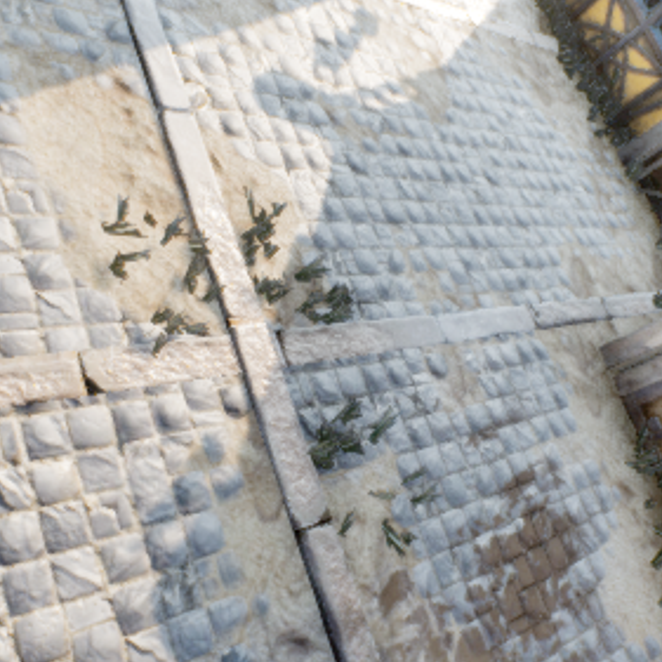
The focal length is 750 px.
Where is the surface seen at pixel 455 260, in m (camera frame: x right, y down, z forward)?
(1.20, -0.67, 7.08)

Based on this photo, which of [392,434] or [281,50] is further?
[281,50]

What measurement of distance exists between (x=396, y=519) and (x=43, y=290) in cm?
279

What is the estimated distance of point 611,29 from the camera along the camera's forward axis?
34.8 ft

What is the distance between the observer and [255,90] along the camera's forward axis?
6419 millimetres

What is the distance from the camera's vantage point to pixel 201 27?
20.9 feet

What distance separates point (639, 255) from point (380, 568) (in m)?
6.25

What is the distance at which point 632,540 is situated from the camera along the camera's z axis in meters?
6.84

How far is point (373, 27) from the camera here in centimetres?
799

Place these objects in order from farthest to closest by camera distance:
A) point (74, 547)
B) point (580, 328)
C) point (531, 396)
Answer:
point (580, 328) > point (531, 396) > point (74, 547)

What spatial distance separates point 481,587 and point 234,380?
2401 mm

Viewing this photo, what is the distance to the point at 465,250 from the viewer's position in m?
7.23

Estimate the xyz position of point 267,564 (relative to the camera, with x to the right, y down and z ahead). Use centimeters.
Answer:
(-37, 141, 460)

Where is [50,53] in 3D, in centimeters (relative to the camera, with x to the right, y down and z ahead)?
(-192, -192, 531)

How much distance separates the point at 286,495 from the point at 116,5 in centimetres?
394

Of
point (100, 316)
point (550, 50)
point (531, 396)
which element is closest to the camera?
point (100, 316)

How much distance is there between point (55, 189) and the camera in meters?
4.87

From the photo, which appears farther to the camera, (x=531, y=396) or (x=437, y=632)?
(x=531, y=396)

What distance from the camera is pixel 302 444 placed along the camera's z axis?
5.06 metres

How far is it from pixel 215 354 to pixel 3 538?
1708 mm

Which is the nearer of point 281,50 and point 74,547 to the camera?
point 74,547

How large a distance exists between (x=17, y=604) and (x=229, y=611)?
115cm

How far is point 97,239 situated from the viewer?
16.1 feet
